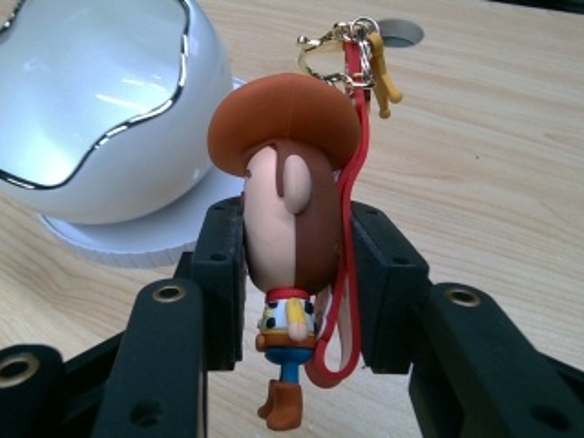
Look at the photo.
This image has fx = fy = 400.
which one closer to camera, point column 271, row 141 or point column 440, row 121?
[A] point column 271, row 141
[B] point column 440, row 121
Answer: [A]
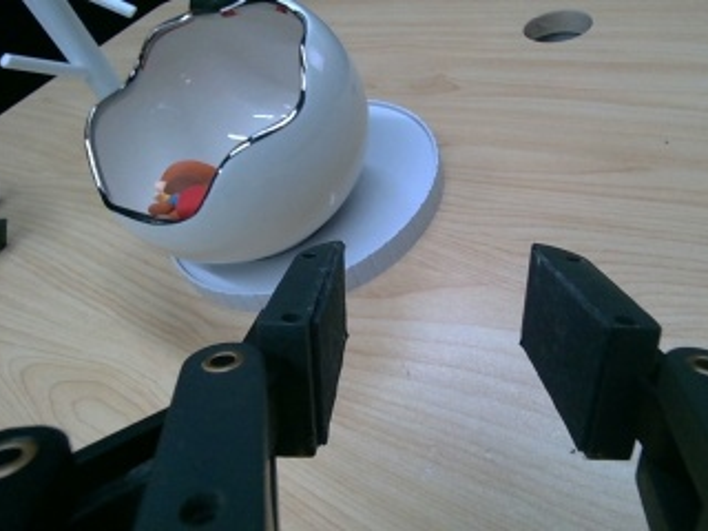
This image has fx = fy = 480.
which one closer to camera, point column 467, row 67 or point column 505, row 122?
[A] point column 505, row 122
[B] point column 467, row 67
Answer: [A]
